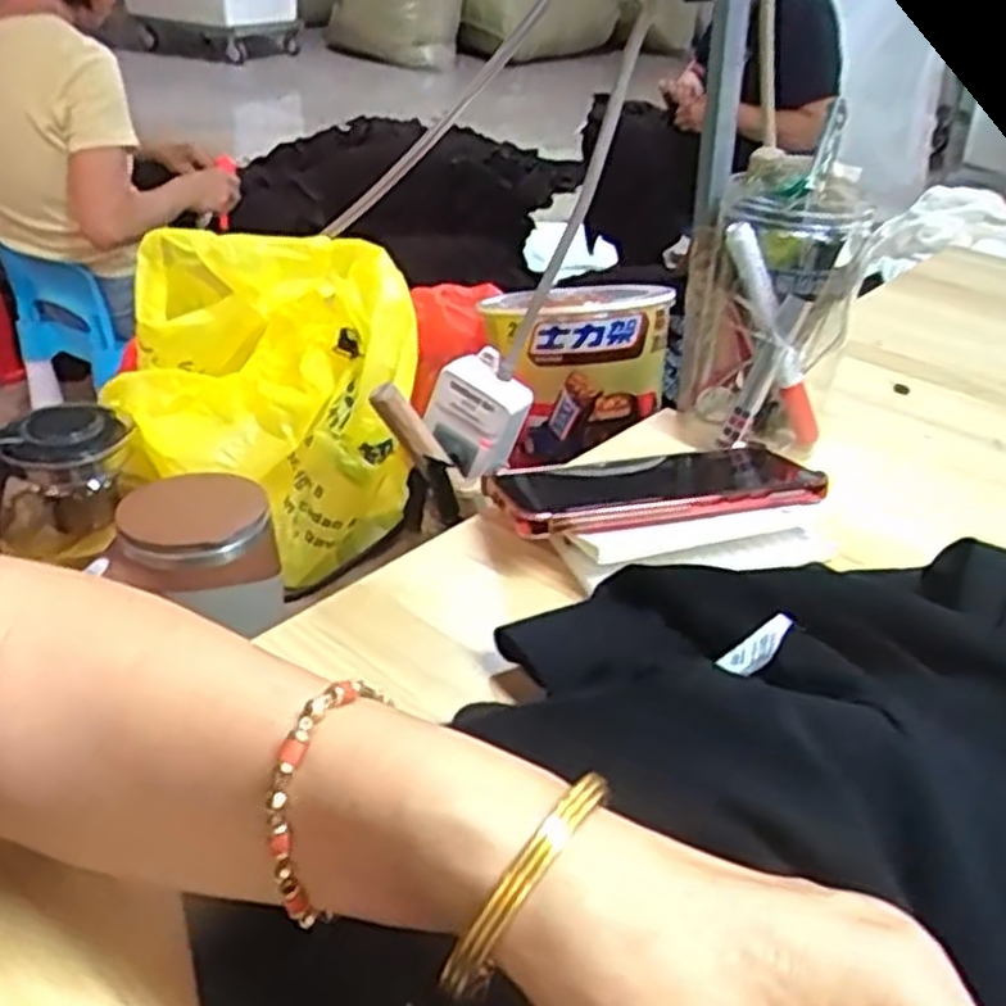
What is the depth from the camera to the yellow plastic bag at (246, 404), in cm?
72.2
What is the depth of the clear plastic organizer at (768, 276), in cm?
57.4
